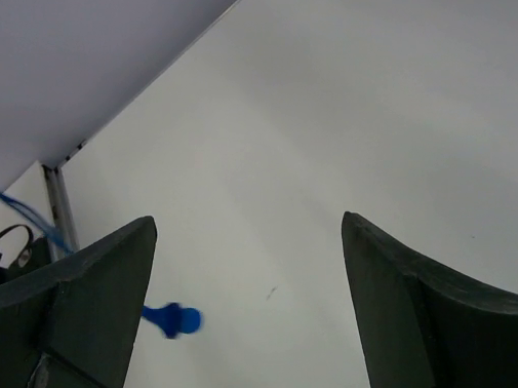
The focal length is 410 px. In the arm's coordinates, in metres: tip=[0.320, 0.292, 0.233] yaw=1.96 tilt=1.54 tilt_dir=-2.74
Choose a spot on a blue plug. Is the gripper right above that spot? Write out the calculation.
Blue plug: at (173, 318)
Spot straight below the gripper: (386, 353)
Gap right in the image ≈ -0.202 m
Gap up in the image ≈ 0.058 m
Image right, in the arm's axes = (cos(yaw), sin(yaw)) = (cos(1.96), sin(1.96)) = (-0.379, 0.925)
Image up, in the arm's axes = (-sin(yaw), cos(yaw)) = (-0.925, -0.379)
Move = gap right × image right + gap up × image up = -0.202 × (-0.379, 0.925) + 0.058 × (-0.925, -0.379) = (0.023, -0.209) m
Goal = tip + move = (0.320, 0.292) + (0.023, -0.209) = (0.343, 0.083) m
Distance to move = √(0.023² + (-0.209)²) = 0.210 m
Lined up (within 0.02 m)? 0.210 ≥ 0.02, so no
